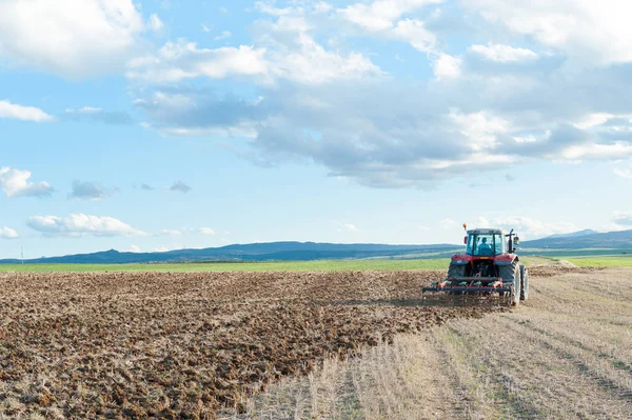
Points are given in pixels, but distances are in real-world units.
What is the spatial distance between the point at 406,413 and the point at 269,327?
351 inches

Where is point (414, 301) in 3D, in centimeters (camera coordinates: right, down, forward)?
(383, 356, 2577)

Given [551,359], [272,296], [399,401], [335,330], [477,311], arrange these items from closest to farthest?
[399,401]
[551,359]
[335,330]
[477,311]
[272,296]

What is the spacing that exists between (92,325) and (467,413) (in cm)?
1246

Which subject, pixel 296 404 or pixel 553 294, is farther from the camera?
pixel 553 294

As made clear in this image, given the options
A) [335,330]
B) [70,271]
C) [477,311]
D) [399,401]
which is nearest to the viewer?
[399,401]

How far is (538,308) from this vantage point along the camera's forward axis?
2409cm

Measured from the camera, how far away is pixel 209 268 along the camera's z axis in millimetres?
71062

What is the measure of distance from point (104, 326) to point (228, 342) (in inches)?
196

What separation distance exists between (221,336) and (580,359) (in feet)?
26.7

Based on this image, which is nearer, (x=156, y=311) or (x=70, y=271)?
(x=156, y=311)

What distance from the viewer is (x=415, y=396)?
9.84 metres

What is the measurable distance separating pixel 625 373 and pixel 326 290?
74.8ft

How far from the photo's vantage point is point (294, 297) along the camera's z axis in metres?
29.1

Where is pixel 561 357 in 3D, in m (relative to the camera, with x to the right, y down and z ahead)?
(4.81, 2.88, 12.96)

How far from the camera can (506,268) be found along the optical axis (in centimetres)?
2439

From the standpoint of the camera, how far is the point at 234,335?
16.3m

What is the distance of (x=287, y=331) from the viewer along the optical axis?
662 inches

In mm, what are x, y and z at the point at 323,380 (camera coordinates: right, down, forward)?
(132, 2859, 11109)

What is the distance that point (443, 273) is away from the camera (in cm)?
4981

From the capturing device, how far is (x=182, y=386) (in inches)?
426

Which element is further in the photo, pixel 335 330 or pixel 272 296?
pixel 272 296

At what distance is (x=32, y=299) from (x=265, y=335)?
1633cm
